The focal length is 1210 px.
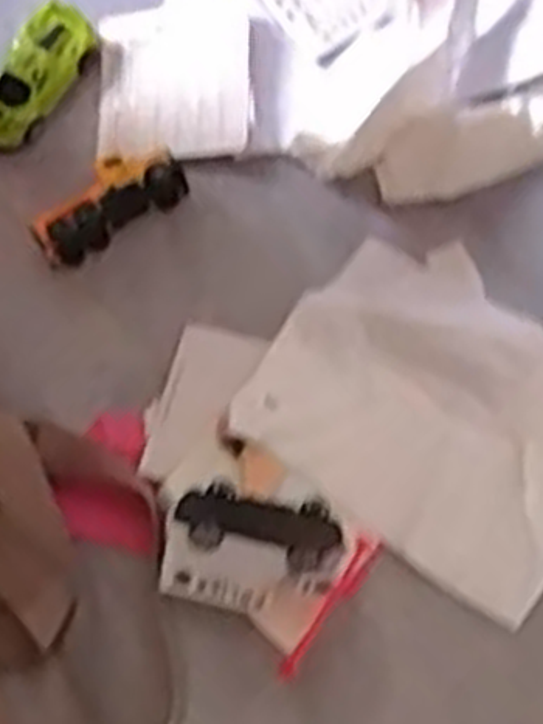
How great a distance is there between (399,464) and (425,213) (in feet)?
0.407

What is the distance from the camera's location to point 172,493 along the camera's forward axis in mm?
553

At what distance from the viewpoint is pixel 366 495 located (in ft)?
1.805

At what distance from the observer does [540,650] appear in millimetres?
535

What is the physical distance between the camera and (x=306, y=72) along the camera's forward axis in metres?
0.604

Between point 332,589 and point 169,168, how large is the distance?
0.689 feet

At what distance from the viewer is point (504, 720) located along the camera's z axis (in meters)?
0.533

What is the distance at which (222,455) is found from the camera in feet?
1.831

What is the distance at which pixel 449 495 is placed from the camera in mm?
549

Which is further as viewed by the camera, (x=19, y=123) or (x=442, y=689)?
(x=19, y=123)

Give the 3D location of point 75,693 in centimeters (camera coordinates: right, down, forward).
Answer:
(-8.7, 14.6, 55.5)

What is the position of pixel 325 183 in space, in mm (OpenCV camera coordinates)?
(26, -88, 592)

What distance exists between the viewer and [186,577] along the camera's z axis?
1.756 ft

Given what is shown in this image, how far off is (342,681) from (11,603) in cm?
14.6

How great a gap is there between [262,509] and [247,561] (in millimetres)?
28

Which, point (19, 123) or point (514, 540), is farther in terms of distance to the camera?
point (19, 123)

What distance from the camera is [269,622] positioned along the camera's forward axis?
53.8cm

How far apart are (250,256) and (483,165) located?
0.401ft

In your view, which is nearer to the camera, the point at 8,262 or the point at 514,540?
the point at 514,540

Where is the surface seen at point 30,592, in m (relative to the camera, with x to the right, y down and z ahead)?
(-0.103, 0.098, 0.532)

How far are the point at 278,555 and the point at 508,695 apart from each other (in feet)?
0.385
